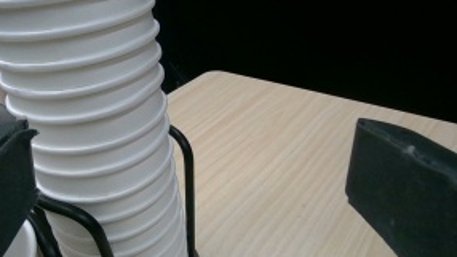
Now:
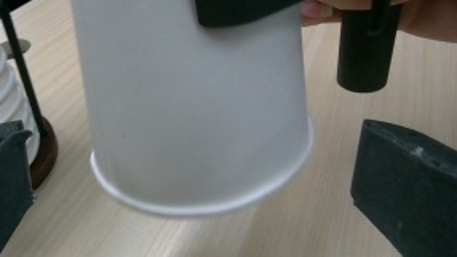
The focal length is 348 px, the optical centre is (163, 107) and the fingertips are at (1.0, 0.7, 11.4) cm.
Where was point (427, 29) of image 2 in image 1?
out of view
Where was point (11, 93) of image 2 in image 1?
[178, 237]
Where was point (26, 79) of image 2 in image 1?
[190, 208]
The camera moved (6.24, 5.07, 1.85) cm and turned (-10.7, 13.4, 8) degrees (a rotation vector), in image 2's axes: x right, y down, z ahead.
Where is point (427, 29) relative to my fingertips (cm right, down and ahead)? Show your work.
Same point in image 1: out of view, so can't triangulate
Depth: about 16.3 cm
Right of the camera = (x - centre x) * depth / focal length = (427 - 163) * 16.3 / 348 = 12.4 cm
Down from the camera = (y - centre y) * depth / focal length = (29 - 107) * 16.3 / 348 = -3.7 cm
From the fingertips = (right, down, depth) - fingertips = (12.4, -3.7, 16.3) - (1.0, 0.7, 11.4) = (11.4, -4.4, 4.9) cm
Is that point where the fingertips would close? no
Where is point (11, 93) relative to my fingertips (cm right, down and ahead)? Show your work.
Same point in image 1: (178, 237)
Lens distortion: small
Corrected for the turn = (178, 237) rotated by (10.7, -13.4, -8) degrees = (110, 170)
Shift in x = 110 - 11 = 99 px
Pixels from centre = 110 - 163 = -53 px
Depth = (focal length * move right - pixels from centre * move ahead) / shift = (348 * 6.24 - (-53) * 1.85) / 99 = (2171.52 - (-98.05)) / 99 = 2269.57 / 99 = 22.9 cm
Right of the camera = (x - centre x) * depth / focal length = (11 - 163) * 22.9 / 348 = -10.0 cm
Down from the camera = (y - centre y) * depth / focal length = (93 - 107) * 22.9 / 348 = -0.9 cm
From the fingertips = (right, down, depth) - fingertips = (-10.0, -0.9, 22.9) - (1.0, 0.7, 11.4) = (-11.0, -1.6, 11.5) cm
Is that point where the fingertips would close? no
